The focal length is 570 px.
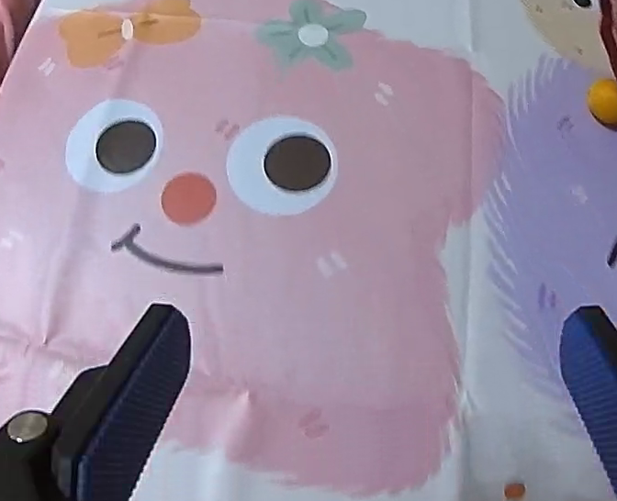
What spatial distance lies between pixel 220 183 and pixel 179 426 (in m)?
0.146

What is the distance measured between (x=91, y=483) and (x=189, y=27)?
14.51 inches

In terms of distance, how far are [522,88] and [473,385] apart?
0.698 ft

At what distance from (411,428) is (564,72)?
279mm

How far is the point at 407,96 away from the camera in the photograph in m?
0.367

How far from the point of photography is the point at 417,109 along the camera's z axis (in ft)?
1.191

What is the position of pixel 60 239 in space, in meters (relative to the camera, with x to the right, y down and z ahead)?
(-0.154, -0.003, 0.329)

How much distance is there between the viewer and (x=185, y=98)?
364 mm

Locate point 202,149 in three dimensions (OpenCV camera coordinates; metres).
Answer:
(-0.068, -0.063, 0.351)

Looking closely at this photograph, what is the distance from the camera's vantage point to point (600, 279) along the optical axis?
0.323 metres

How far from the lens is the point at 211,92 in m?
0.366

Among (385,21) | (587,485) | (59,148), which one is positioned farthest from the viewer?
(385,21)

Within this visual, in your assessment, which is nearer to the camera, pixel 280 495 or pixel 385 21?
pixel 280 495

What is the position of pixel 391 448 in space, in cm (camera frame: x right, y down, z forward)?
(4.2, 10.8, 29.2)

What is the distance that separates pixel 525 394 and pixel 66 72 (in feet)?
1.217

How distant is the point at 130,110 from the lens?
36.1 cm

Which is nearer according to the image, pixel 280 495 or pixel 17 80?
pixel 280 495

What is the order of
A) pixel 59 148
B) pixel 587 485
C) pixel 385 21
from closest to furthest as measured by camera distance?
pixel 587 485, pixel 59 148, pixel 385 21

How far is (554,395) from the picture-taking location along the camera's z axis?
0.300 metres

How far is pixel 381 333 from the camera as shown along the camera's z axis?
31.4cm

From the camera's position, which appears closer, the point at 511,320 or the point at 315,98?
the point at 511,320

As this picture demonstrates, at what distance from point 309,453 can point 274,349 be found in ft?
0.200

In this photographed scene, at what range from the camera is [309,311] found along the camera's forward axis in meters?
0.317
